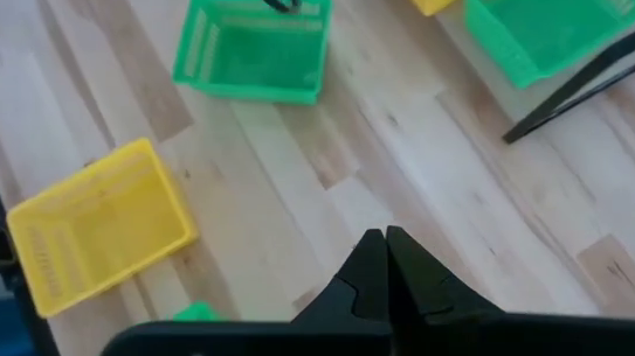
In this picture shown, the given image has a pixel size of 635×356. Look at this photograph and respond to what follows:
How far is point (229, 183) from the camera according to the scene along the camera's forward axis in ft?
1.382

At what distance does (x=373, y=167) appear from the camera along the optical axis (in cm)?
40.1

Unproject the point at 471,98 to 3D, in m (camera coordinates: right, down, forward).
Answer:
(0.167, -0.086, 0.400)

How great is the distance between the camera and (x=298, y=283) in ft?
1.271

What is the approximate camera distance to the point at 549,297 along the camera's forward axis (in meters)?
0.348

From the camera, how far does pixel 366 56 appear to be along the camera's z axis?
429mm

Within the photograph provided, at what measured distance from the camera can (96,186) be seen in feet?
1.341

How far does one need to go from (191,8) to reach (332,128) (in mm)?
199

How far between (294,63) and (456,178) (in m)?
0.223

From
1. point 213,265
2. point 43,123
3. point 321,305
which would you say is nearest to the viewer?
point 321,305

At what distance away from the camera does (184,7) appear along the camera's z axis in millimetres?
480

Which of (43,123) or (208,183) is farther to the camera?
(43,123)

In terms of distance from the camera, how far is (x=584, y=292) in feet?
1.127

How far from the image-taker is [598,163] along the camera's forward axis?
0.365m

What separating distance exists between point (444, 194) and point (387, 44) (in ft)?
0.597

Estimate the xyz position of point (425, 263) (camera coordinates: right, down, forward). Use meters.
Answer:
(0.023, 0.018, 0.080)

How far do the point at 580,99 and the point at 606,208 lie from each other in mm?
113

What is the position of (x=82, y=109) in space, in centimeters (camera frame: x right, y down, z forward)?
(-28.1, -8.3, 47.0)

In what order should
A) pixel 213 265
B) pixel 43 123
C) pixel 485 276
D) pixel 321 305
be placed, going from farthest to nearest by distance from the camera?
1. pixel 43 123
2. pixel 213 265
3. pixel 485 276
4. pixel 321 305

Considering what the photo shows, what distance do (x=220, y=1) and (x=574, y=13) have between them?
0.372 metres

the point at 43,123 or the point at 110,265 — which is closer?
the point at 110,265

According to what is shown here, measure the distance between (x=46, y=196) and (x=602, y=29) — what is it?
0.574 metres

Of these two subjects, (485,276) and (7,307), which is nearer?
(485,276)
